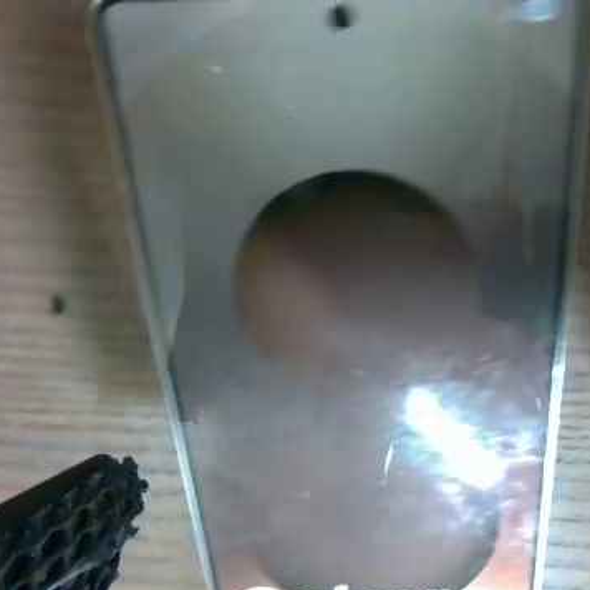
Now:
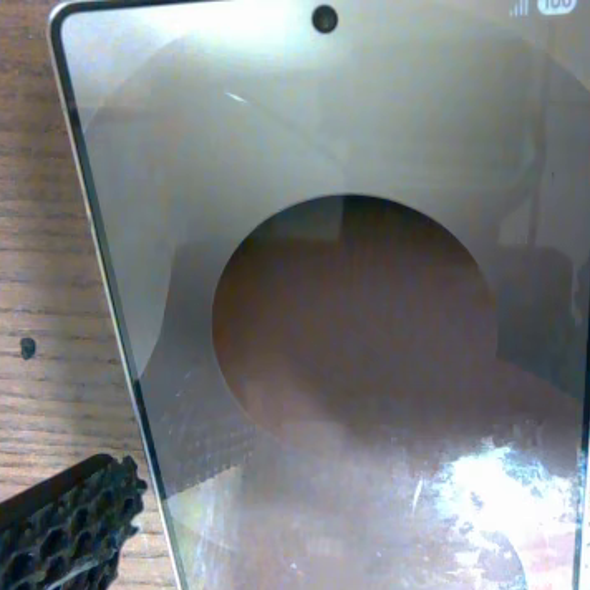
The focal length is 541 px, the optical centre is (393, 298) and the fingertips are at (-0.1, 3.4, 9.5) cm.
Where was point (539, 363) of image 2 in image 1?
[514, 319]
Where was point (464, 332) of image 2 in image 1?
[449, 292]
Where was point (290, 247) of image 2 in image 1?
[297, 218]
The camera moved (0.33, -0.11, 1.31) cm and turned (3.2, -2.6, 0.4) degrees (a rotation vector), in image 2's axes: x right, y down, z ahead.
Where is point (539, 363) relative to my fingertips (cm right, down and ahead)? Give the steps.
Same point in image 1: (514, 319)
Lens distortion: small
Corrected for the turn = (514, 319) rotated by (-3.2, 2.6, -0.4) degrees = (541, 349)
Parallax in y = 349 - 363 = -14 px
Pixels from centre = 349 - 298 = 51 px
Depth = (focal length · move down - pixels from centre · move ahead) / parallax = (541 · (-0.11) - 51 · 1.31) / (-14) = (-59.51 - 66.81) / (-14) = -126.32 / (-14) = 9.0 cm
Right of the camera = (x - centre x) · depth / focal length = (539 - 393) · 9.0 / 541 = 2.4 cm
Down from the camera = (y - centre y) · depth / focal length = (363 - 298) · 9.0 / 541 = 1.1 cm
Offset = (right, down, depth) - fingertips = (2.4, 1.1, 9.0) - (-0.1, 3.4, 9.5) = (2.5, -2.3, -0.5) cm
Between the fingers? no
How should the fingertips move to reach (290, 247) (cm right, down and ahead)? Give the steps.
Same point in image 1: (297, 218)
Lens distortion: small
Corrected for the turn = (297, 218) rotated by (-3.2, 2.6, -0.4) degrees = (322, 250)
Parallax in x = 322 - 290 = 32 px
Pixels from centre = 322 - 393 = -71 px
Depth = (focal length · move right - pixels from centre · move ahead) / parallax = (541 · 0.33 - (-71) · 1.31) / 32 = (178.53 - (-93.01)) / 32 = 271.54 / 32 = 8.5 cm
Right of the camera = (x - centre x) · depth / focal length = (290 - 393) · 8.5 / 541 = -1.6 cm
Down from the camera = (y - centre y) · depth / focal length = (247 - 298) · 8.5 / 541 = -0.8 cm
Offset = (right, down, depth) - fingertips = (-1.6, -0.8, 8.5) - (-0.1, 3.4, 9.5) = (-1.5, -4.2, -1.0) cm
Between the fingers? no
